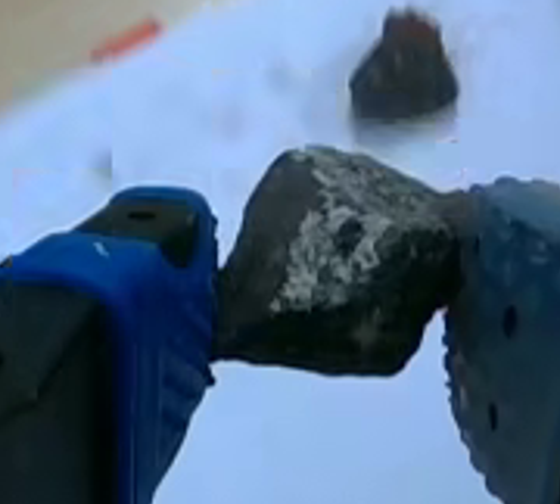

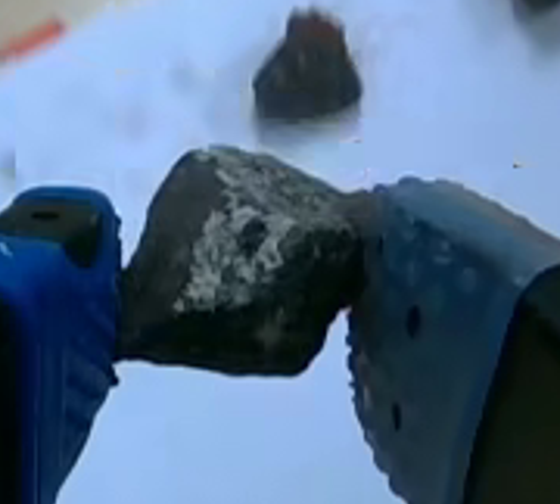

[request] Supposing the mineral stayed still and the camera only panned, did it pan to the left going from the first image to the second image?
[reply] no
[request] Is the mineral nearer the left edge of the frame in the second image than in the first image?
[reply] yes
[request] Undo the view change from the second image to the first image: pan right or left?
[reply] right
